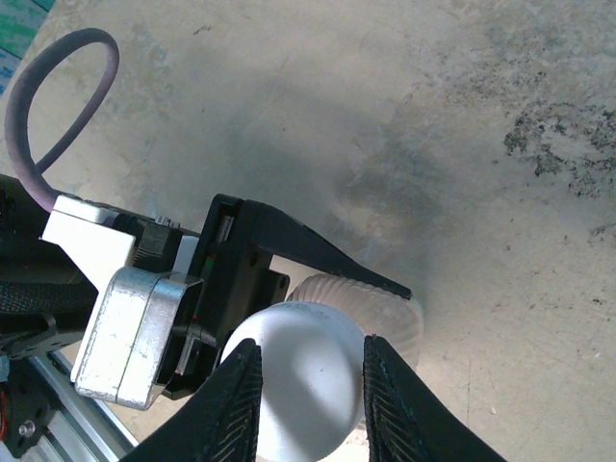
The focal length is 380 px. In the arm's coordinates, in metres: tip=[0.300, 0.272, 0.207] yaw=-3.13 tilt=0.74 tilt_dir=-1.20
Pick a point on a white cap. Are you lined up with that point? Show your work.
White cap: pixel (311, 344)
Spot straight below the gripper: (314, 357)
Error right in the image ≈ 0.000 m
Error up in the image ≈ 0.004 m
Image right, in the arm's axes = (cos(yaw), sin(yaw)) = (cos(-3.13), sin(-3.13)) = (-1.000, -0.012)
Image up, in the arm's axes = (-sin(yaw), cos(yaw)) = (0.012, -1.000)
Move = error right · image right + error up · image up = 0.000 · (-1.000, -0.012) + 0.004 · (0.012, -1.000) = (0.000, -0.004) m
Target = tip + move = (0.300, 0.272) + (0.000, -0.004) = (0.300, 0.268) m
Length of the move = √(0.000² + (-0.004)²) = 0.004 m
Lined up (within 0.02 m)? 0.004 < 0.02, so yes
